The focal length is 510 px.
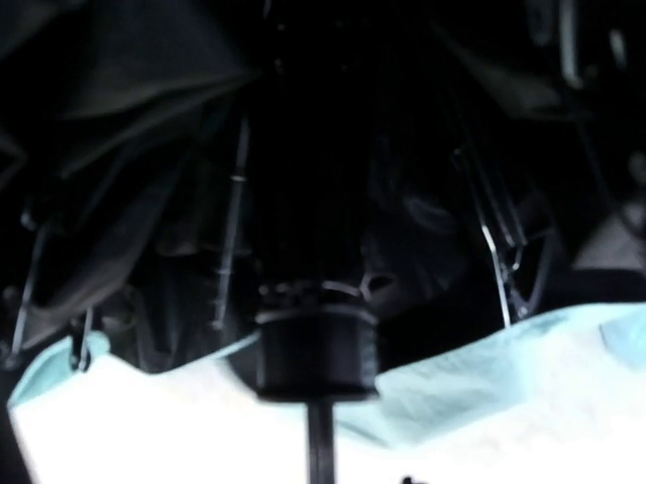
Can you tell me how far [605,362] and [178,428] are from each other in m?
0.319

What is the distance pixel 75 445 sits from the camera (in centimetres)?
26.6

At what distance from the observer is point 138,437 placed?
0.277 m

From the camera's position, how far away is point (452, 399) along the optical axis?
1.074ft

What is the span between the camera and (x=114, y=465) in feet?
0.866

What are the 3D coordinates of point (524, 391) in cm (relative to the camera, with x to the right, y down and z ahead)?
(14.5, 10.5, 34.0)

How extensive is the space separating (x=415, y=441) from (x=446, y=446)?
21 millimetres

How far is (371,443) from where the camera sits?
0.300 m

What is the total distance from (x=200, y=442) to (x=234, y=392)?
1.48 inches

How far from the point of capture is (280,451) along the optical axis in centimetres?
28.8

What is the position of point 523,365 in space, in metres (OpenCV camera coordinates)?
(0.149, 0.090, 0.354)

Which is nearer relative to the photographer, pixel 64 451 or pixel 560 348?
pixel 64 451

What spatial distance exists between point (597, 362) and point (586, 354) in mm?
10

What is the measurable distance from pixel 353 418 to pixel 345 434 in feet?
0.037

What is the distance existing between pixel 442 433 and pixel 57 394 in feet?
0.785

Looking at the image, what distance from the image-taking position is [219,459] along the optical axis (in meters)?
0.278

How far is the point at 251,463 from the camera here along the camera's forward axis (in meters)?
0.280

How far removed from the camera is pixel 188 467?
0.272 m

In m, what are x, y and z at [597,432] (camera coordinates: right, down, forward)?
(0.199, 0.135, 0.327)
